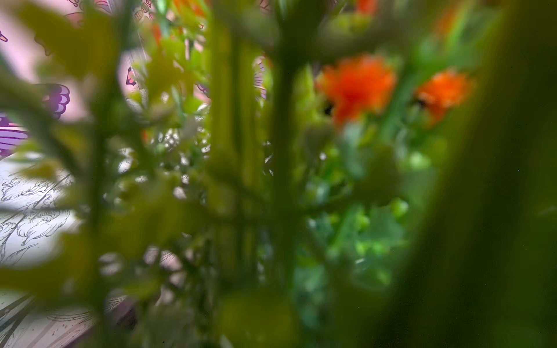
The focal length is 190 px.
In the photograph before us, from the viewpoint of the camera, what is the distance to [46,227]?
280 mm

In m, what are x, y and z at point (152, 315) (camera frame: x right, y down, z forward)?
(-0.046, 0.054, 0.078)

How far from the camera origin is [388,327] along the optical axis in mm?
83

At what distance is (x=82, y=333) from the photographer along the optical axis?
0.208 metres

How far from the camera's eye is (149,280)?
14.2cm

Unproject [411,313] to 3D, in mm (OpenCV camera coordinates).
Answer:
(49, 47, 67)

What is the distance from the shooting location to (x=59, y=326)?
0.211 m

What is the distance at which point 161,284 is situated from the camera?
0.276 feet

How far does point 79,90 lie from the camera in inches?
5.38

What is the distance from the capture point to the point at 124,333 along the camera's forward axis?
63mm

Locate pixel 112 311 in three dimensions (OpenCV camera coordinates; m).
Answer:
(-0.153, 0.130, 0.190)

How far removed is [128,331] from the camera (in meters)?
0.065
